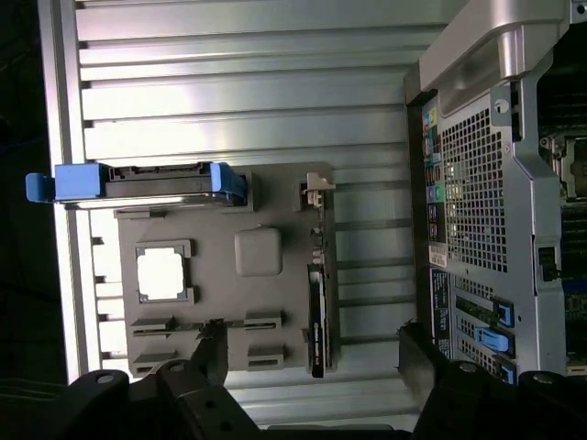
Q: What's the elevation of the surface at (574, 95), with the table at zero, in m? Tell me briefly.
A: It's 0.016 m up.
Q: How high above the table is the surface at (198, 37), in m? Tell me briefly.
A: It's 0.000 m up.
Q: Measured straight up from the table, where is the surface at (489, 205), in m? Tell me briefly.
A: It's 0.122 m up.
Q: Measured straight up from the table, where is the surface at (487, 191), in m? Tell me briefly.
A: It's 0.121 m up.
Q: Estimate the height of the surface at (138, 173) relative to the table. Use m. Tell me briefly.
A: Its height is 0.154 m.
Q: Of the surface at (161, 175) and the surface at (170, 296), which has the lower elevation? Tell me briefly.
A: It's the surface at (170, 296).
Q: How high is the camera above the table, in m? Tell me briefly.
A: It's 0.369 m up.
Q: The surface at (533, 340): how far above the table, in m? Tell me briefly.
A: It's 0.161 m up.
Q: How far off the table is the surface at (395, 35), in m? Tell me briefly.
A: It's 0.000 m up.
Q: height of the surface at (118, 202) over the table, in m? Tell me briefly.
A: Its height is 0.152 m.
